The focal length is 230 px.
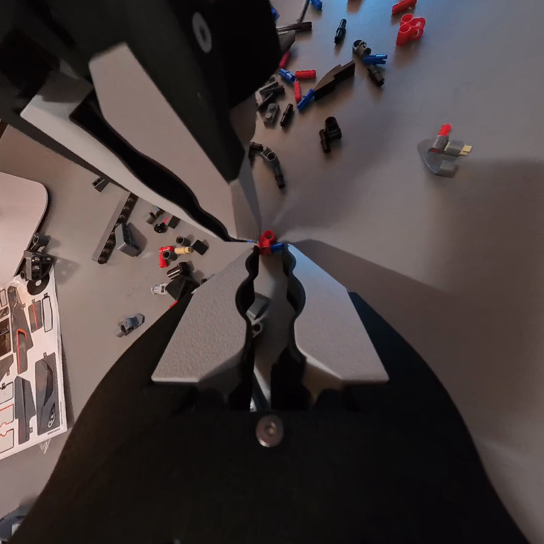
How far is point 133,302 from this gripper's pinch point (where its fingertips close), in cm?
12.0

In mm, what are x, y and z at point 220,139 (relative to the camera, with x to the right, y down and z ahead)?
(-14, -37, 63)

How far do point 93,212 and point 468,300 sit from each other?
294 millimetres

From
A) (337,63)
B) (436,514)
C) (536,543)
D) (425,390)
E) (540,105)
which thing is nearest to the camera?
(436,514)

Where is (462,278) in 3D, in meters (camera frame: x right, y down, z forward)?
(0.103, 0.003, 0.123)

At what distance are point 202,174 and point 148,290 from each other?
13.3cm

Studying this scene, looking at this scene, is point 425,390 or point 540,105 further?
point 540,105

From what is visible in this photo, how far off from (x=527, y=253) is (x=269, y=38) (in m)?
0.153

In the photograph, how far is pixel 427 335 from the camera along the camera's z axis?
0.123 m

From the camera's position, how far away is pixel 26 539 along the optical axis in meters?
0.039

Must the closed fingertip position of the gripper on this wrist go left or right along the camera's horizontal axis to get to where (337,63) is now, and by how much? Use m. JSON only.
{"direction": "right", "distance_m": 0.049}

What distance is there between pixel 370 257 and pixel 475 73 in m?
0.133

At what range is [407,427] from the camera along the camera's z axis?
5.3cm

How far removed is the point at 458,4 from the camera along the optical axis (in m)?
0.153

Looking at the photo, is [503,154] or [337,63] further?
[337,63]

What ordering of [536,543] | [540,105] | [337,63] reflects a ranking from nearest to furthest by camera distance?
1. [536,543]
2. [540,105]
3. [337,63]

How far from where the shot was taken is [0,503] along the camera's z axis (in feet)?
0.581

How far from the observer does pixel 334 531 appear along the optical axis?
37 mm

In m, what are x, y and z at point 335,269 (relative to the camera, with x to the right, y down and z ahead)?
(0.040, -0.002, 0.143)

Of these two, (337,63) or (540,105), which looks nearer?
(540,105)

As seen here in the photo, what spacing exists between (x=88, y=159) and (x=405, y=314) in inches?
6.55

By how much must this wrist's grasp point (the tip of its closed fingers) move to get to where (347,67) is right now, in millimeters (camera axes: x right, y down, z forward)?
(52, -125, 6)

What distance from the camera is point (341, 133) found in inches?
5.99

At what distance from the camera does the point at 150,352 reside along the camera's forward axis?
0.070m

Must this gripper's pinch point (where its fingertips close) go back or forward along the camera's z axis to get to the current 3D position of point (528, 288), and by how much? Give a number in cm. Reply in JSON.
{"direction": "back", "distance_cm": 3.7}

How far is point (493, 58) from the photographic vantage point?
14.0cm
